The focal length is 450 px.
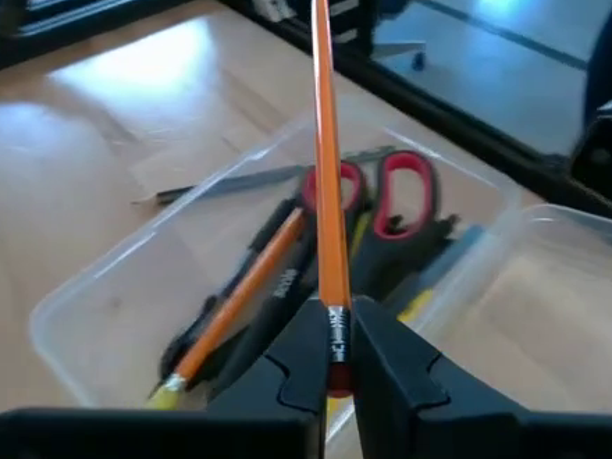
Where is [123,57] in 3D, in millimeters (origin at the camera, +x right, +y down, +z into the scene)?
(-173, -162, 418)

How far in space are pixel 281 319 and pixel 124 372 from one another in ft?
0.269

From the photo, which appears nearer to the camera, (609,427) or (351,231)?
(609,427)

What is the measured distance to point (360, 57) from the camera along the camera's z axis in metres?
0.386

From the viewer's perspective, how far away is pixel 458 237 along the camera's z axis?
0.256 m

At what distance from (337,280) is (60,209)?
24.4 cm

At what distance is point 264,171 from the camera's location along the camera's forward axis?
297 millimetres

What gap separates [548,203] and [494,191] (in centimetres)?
3.3

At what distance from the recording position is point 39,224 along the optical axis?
27.7 cm

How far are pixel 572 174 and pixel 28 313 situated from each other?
312 mm

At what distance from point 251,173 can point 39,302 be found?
0.486ft

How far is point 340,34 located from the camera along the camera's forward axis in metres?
0.632

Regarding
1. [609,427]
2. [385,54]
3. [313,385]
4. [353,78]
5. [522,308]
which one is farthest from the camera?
[385,54]

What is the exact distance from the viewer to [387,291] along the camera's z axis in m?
0.213

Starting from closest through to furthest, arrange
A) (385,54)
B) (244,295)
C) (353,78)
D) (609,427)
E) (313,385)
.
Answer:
(609,427) < (313,385) < (244,295) < (353,78) < (385,54)

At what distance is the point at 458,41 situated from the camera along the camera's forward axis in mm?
2150

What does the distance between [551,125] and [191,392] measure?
6.013 ft

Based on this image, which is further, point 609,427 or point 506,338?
point 506,338

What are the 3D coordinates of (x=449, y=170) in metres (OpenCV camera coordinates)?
(0.093, -0.038, 0.298)

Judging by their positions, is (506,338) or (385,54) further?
(385,54)

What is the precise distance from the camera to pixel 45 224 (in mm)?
276

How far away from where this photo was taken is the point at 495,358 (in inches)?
8.35

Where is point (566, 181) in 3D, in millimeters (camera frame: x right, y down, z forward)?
(151, -28, 270)
